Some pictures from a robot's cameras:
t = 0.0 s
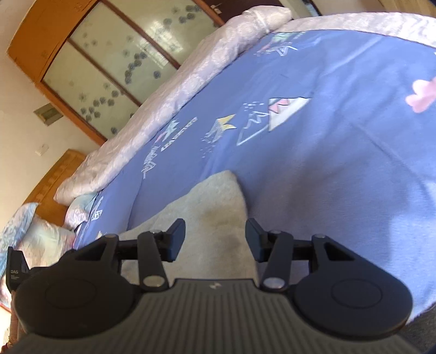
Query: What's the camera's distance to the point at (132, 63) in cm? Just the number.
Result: 174
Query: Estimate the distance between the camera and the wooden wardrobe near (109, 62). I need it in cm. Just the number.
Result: 166
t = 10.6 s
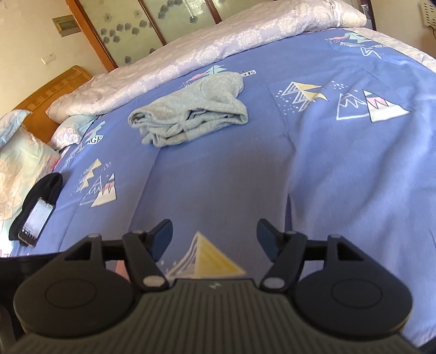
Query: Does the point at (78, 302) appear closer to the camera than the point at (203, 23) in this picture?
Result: yes
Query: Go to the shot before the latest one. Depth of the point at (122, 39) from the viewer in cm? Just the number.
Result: 157
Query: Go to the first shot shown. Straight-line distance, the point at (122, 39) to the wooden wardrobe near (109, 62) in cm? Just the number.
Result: 29
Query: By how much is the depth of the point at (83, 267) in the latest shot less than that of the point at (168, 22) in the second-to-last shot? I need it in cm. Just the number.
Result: 154
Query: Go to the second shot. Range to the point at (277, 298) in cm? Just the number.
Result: 5
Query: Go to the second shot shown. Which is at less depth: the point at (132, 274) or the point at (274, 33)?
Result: point at (132, 274)
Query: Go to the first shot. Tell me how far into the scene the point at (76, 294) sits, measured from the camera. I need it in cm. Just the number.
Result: 4
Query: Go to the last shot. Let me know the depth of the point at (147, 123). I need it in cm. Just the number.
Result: 35
